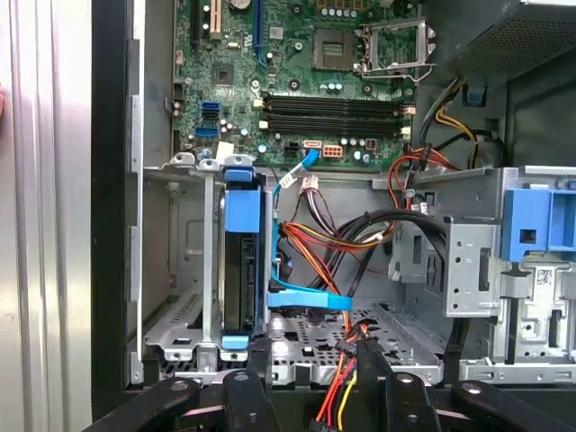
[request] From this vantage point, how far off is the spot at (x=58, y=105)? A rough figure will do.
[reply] It's about 36 centimeters away.
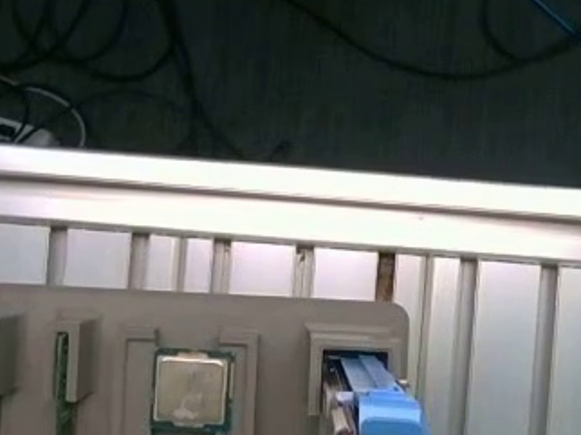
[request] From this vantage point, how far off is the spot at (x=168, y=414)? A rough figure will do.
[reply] It's about 32 centimeters away.
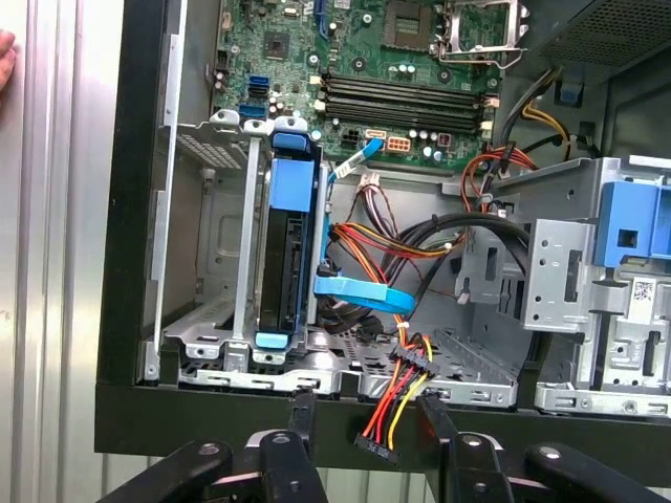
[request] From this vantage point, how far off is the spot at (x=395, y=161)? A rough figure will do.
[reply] It's about 36 centimeters away.
